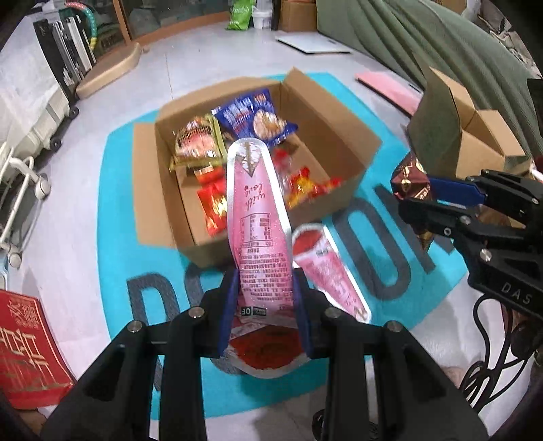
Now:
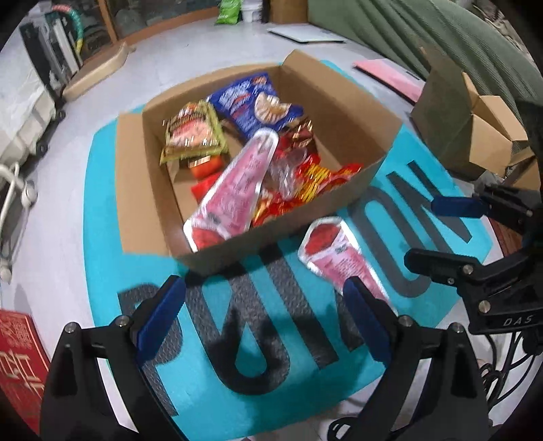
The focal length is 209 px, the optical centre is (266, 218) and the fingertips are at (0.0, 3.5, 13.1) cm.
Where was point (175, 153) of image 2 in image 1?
[183, 161]
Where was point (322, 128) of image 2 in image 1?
[314, 143]
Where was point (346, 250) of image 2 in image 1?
[326, 253]
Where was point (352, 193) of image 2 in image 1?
[334, 203]
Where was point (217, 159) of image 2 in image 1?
[219, 169]
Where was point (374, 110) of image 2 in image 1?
[358, 129]
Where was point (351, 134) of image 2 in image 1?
[337, 150]
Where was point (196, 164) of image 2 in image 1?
[201, 173]
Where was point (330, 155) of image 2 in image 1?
[321, 168]
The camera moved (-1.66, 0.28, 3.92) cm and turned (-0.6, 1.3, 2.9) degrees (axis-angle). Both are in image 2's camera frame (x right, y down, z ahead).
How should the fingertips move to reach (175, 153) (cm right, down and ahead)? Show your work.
Match in image 1: (183, 161)
Lens distortion: too large to triangulate
Depth by eye ≈ 22.7 cm
Right of the camera ≈ -11.0 cm
Down from the camera ≈ -8.0 cm
Offset = (right, down, depth) - fingertips = (-11.0, -8.0, 22.7) - (0.0, 3.5, 13.1) = (-11.0, -11.5, 9.6) cm
Between the fingers? no
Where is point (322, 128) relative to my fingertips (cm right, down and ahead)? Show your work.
Match in image 1: (314, 143)
Lens distortion: too large to triangulate
Depth by eye ≈ 27.6 cm
Right of the camera ≈ 8.3 cm
Down from the camera ≈ -13.3 cm
Offset = (right, down, depth) - fingertips = (8.3, -13.3, 27.6) - (0.0, 3.5, 13.1) = (8.3, -16.8, 14.5) cm
Between the fingers? no
